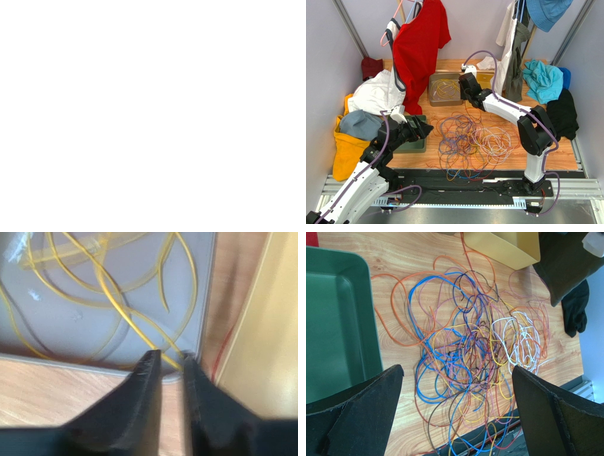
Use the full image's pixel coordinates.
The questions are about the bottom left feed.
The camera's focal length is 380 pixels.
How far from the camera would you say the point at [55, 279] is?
304 mm
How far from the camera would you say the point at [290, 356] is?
274 mm
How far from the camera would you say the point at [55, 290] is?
303 mm
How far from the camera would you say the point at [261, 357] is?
277 mm
